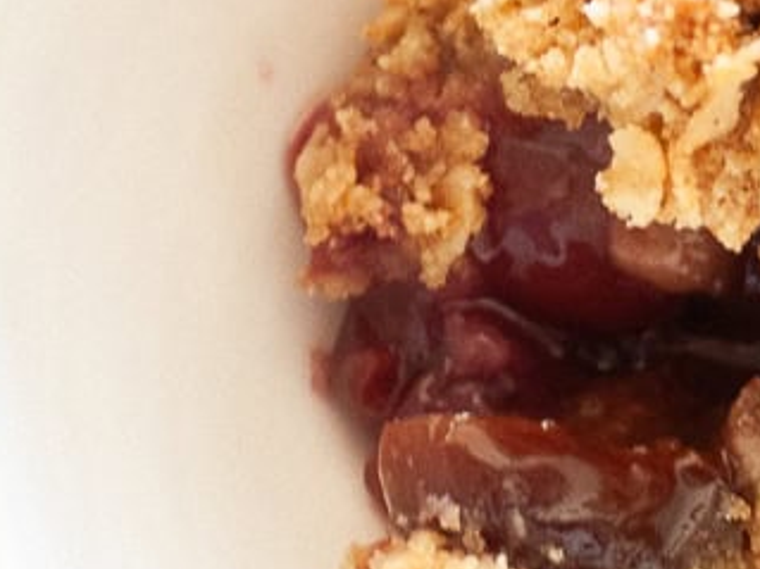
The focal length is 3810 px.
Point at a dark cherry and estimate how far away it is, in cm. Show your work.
Position in the image: (561, 501)
Edges: (375, 458), (734, 541)
Span in the image = √((734 - 375)² + (541 - 458)²) = 368 px
True span ≈ 2.3 cm
Depth = focal length · true span / span in the image = 3810 · 2.3 / 368 = 23.8 cm
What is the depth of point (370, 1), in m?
0.251
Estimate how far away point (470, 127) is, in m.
0.242
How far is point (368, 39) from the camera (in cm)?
24.9
